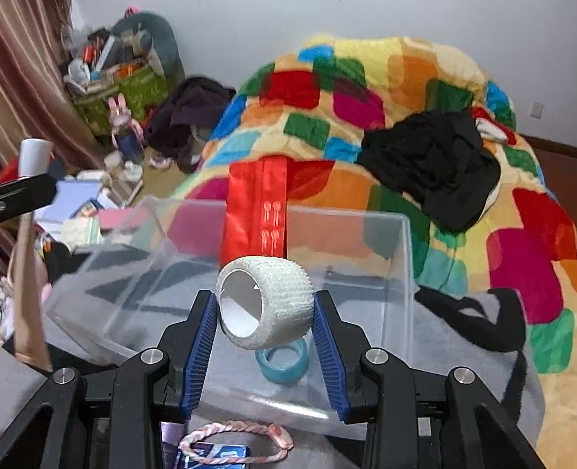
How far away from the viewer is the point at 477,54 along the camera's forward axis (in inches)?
44.95

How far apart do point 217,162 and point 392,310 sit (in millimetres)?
502

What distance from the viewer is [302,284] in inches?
4.39

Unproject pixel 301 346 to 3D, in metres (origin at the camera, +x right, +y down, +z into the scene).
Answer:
(0.011, 0.083, 0.212)

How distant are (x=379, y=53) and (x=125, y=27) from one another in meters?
1.584

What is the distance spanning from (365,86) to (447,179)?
33.8 cm

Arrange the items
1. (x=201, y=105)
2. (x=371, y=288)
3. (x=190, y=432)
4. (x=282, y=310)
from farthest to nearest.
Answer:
(x=201, y=105), (x=371, y=288), (x=190, y=432), (x=282, y=310)

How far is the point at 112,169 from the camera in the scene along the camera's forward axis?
3.063ft

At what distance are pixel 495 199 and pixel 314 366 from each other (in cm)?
47.0

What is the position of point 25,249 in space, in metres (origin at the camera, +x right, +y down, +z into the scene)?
(-0.149, 0.010, 0.122)

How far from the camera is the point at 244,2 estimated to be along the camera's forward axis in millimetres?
1240

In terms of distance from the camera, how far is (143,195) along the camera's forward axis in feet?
2.862

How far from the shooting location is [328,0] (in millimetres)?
1165

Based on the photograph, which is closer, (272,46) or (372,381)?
(372,381)

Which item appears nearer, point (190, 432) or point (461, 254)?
point (190, 432)

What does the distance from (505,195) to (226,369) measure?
0.548 m

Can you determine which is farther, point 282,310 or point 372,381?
point 282,310

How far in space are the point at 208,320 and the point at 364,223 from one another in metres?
0.170

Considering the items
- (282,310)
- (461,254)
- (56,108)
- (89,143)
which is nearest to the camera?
(282,310)

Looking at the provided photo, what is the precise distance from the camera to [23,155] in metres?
0.120

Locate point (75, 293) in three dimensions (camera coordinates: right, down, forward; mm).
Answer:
(-176, 51, 201)

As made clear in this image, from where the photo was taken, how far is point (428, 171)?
0.516 metres

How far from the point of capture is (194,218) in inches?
11.17
